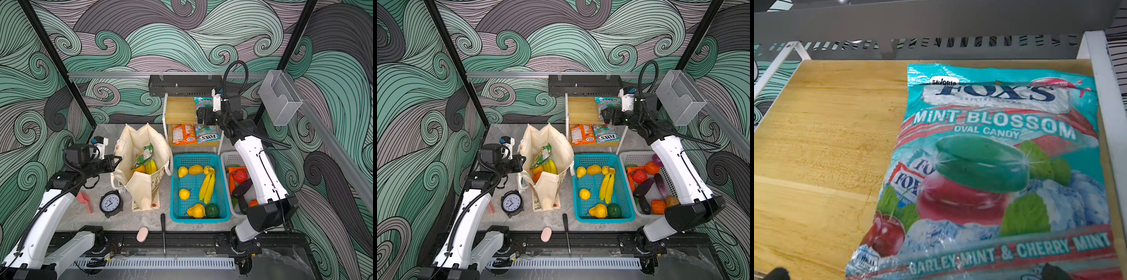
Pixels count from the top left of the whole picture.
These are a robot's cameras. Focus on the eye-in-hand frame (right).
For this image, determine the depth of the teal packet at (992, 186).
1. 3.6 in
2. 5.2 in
2. 5.2 in
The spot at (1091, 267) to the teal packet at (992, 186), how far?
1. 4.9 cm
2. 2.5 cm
1. 4.9 cm
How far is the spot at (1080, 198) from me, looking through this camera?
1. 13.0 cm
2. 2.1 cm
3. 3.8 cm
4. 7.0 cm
1. 13.0 cm
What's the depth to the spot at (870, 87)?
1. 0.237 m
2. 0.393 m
1. 0.237 m
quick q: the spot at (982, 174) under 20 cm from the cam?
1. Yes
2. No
1. Yes
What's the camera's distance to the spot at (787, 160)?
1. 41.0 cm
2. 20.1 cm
2. 20.1 cm
